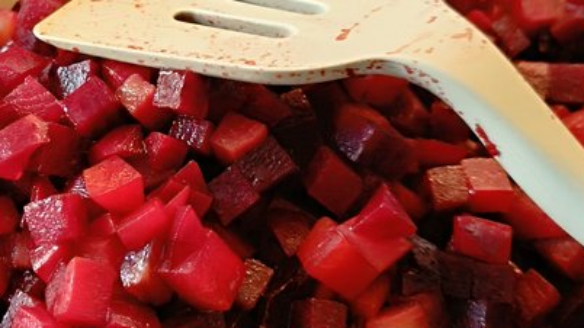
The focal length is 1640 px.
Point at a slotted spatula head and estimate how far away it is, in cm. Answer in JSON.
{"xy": [253, 7], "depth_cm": 40.5}
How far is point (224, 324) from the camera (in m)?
0.380
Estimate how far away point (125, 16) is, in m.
0.405
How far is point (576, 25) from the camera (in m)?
0.438
